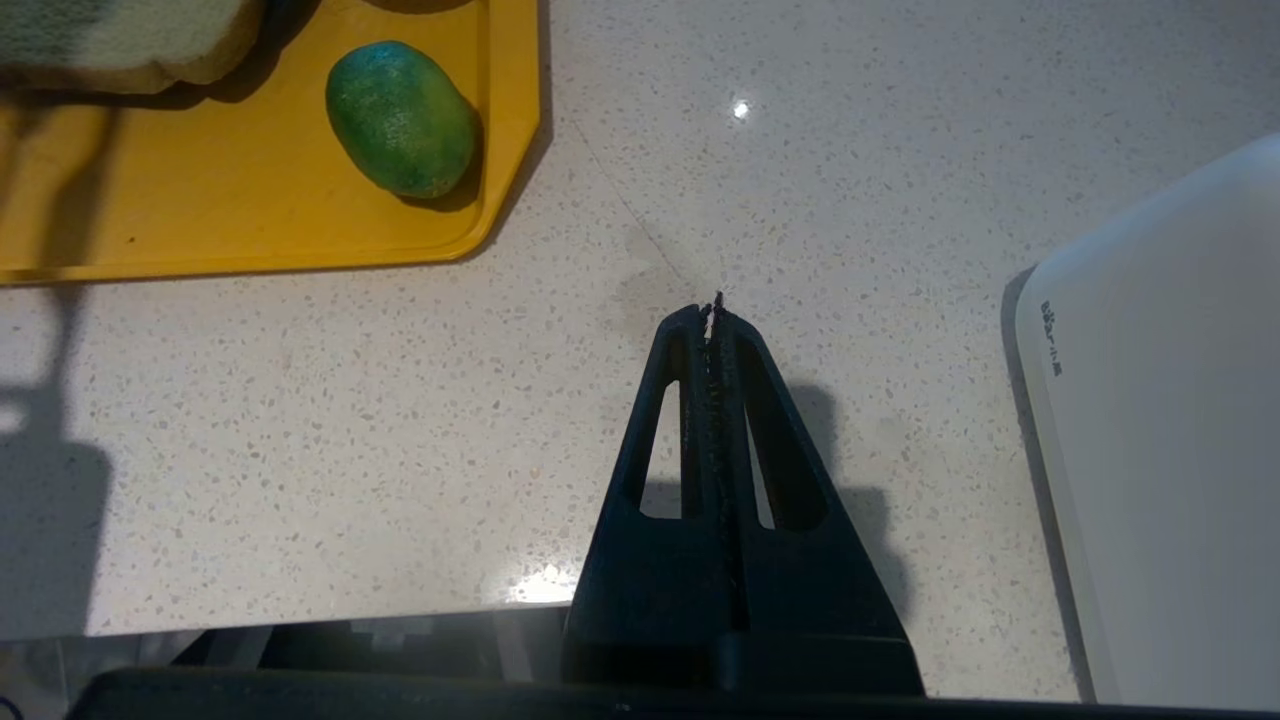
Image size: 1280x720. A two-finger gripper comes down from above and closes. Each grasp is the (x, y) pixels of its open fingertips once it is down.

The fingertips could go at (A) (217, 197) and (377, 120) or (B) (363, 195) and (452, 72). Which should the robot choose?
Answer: B

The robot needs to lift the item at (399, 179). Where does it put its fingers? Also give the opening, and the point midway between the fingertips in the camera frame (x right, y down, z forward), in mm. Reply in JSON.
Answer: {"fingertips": [[330, 169], [485, 95]], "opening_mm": 83, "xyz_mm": [-114, -113, 309]}

